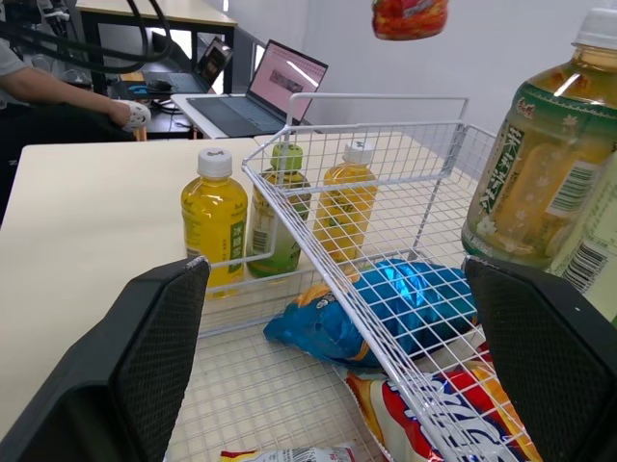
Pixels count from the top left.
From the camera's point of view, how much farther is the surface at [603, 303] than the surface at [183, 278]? 4.6 in
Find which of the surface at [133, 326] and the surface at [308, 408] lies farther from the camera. the surface at [308, 408]
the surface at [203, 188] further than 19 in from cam no
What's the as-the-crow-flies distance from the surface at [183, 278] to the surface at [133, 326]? 0.8 in
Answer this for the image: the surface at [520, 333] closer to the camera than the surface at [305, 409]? yes
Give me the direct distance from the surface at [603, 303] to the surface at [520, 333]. 6.6 in
